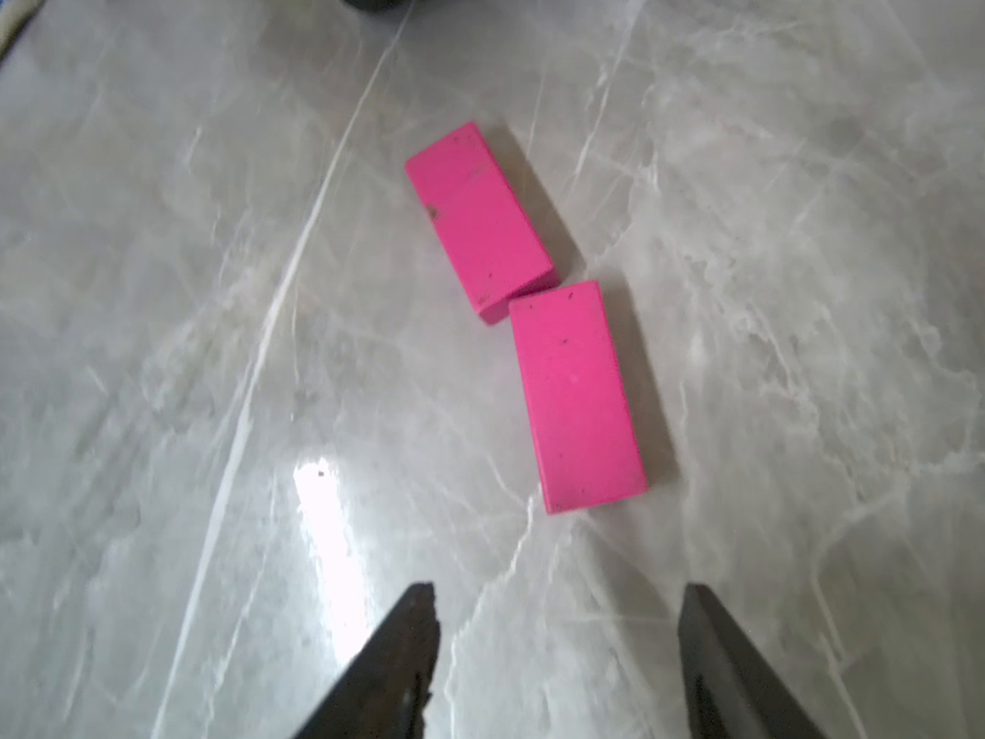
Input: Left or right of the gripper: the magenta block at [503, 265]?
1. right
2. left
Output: 2
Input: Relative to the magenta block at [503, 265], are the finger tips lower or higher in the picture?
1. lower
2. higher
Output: 1
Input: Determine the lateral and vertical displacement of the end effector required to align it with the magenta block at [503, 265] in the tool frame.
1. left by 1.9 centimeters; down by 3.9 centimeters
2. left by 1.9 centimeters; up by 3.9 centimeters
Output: 2
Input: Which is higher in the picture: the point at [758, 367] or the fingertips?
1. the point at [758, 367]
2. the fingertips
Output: 1
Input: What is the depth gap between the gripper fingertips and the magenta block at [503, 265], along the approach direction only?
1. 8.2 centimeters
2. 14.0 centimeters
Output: 1
